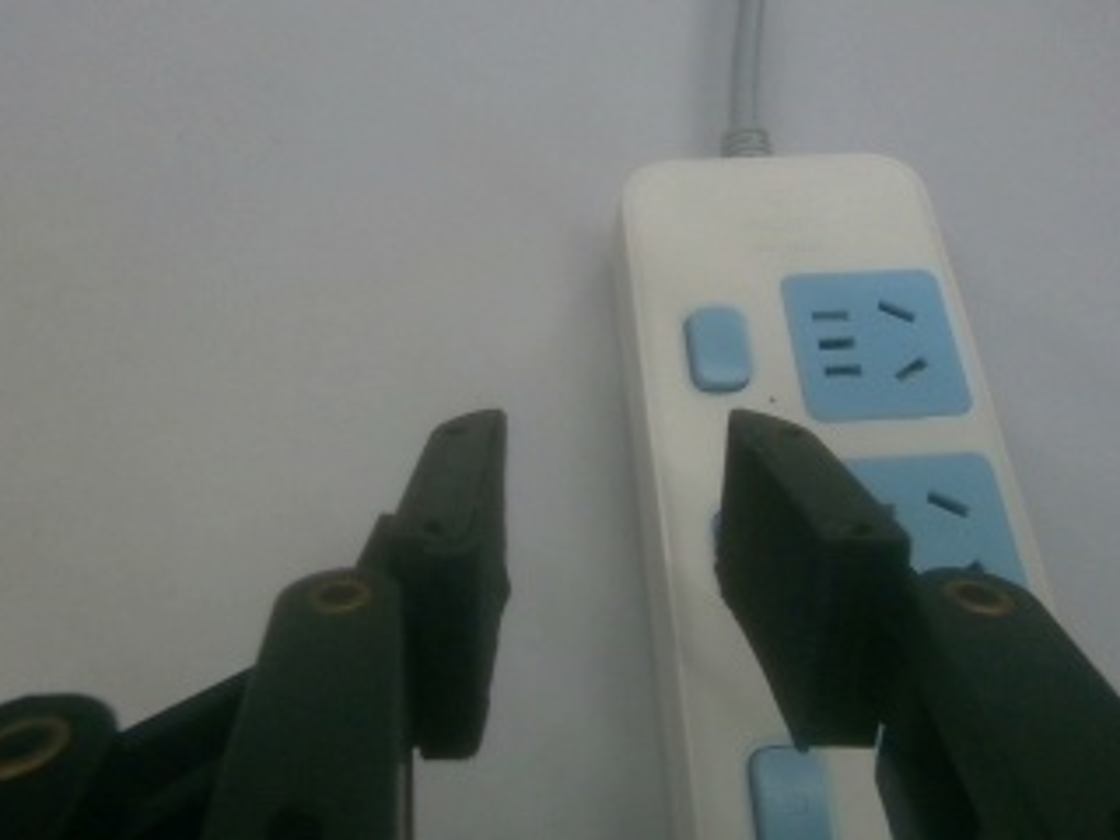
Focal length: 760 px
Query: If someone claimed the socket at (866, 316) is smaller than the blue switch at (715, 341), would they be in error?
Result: yes
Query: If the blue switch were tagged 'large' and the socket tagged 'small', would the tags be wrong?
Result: yes
